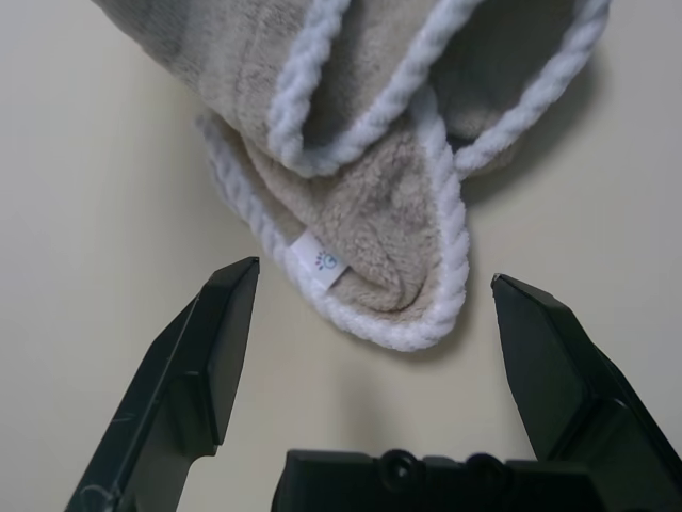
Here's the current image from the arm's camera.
[request] Which one's further back, the point at x=416, y=72 or the point at x=281, y=175?
[reply] the point at x=281, y=175
[request] hey which is further back, the point at x=445, y=166 or the point at x=185, y=404
[reply] the point at x=445, y=166
[request] Depth of the point at x=463, y=240 from the viewer?
[reply] ~14.4 centimetres
[request] How far is the point at x=185, y=404 to the point at x=463, y=240?
[reply] ~10.3 centimetres
